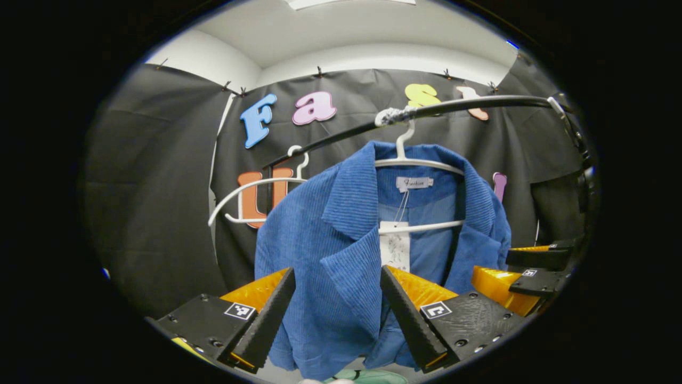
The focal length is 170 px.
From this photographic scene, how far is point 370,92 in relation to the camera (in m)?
0.660

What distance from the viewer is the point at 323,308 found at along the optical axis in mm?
174

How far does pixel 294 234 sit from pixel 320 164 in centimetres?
50.4

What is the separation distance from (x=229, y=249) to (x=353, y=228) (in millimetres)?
822

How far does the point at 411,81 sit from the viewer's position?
2.046 ft

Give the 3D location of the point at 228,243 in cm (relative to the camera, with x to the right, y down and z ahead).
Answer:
(-57.0, 27.6, 69.5)

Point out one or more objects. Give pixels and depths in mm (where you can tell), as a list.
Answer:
- wide ribbed collar (354, 274): 157 mm
- black horizontal clothes rail (479, 104)
- white plastic hanger (415, 162)

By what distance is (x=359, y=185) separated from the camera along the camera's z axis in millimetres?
183

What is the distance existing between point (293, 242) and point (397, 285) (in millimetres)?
127

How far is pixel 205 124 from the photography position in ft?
2.031

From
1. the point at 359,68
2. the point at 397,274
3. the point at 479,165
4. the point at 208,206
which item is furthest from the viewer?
the point at 359,68

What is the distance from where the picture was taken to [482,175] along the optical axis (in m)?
0.545

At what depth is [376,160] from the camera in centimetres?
20.9

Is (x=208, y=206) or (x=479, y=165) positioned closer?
(x=479, y=165)

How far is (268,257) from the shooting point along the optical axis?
19.0 cm

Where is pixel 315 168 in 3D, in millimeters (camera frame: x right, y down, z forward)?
(-101, -121, 656)

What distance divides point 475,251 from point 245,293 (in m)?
0.230

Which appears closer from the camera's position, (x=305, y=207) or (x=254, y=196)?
(x=305, y=207)
